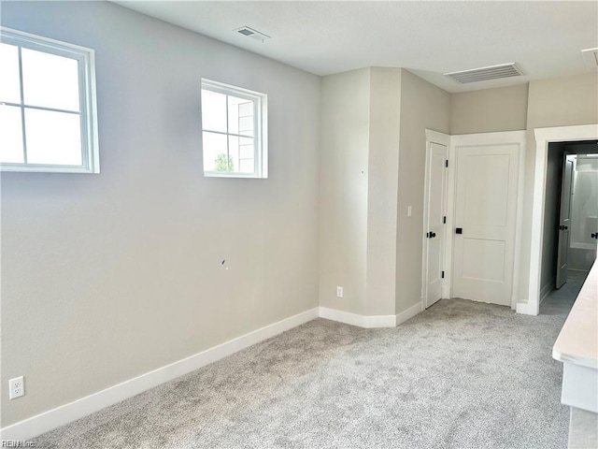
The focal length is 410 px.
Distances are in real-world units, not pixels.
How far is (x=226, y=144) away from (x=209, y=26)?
0.93m

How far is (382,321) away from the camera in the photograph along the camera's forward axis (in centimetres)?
423

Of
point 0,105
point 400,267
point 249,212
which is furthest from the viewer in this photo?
point 400,267

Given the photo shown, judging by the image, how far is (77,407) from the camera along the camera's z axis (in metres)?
2.55

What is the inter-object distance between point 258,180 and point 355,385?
1.91 m

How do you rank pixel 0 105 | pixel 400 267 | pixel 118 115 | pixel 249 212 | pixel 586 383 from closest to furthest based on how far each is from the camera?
pixel 586 383, pixel 0 105, pixel 118 115, pixel 249 212, pixel 400 267

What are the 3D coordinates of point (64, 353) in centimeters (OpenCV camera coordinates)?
(-143, 78, 248)

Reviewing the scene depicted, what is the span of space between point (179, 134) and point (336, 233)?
201 cm

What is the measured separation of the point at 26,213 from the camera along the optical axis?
2289mm

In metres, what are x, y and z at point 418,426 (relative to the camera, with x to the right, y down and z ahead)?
(0.72, 1.22, 2.46)

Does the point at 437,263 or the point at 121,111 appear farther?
the point at 437,263

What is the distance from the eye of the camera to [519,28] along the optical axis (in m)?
2.96

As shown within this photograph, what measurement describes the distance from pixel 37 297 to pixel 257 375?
1.61 metres

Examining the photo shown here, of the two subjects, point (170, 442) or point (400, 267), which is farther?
point (400, 267)

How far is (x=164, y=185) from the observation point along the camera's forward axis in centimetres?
297

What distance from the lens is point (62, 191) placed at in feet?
7.97

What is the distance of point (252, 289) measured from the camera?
12.3 ft

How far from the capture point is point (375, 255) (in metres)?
4.20

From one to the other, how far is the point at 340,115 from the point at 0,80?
292cm

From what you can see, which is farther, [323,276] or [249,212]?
[323,276]

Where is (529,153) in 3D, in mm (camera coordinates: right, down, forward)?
(2562, -785, 4523)

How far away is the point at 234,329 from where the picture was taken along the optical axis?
3.59 meters

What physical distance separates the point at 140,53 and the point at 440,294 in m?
4.36
